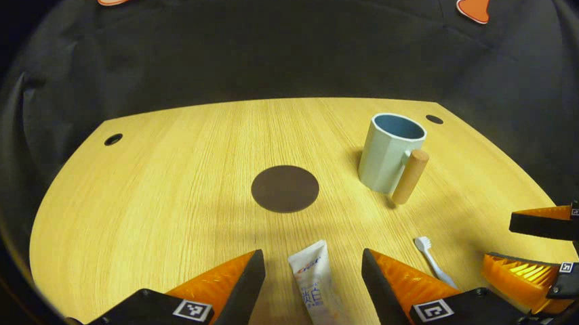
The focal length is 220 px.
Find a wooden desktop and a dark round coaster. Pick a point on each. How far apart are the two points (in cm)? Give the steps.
Wooden desktop: pixel (164, 185), depth ≈ 28.1 cm
Dark round coaster: pixel (285, 187), depth ≈ 30.9 cm
Difference across the image ≈ 19.4 cm
Depth difference = 30.9 − 28.1 = 2.8 cm
Straight-line distance = √(difference across the image² + depth difference²) = √(19.4² + 2.8²) = 19.6 cm
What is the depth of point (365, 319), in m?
0.164
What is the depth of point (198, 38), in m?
0.359
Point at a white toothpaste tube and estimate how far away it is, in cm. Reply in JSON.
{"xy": [326, 306], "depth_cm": 16.1}
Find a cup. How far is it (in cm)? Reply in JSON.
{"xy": [389, 150], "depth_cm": 27.0}
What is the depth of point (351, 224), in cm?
26.8
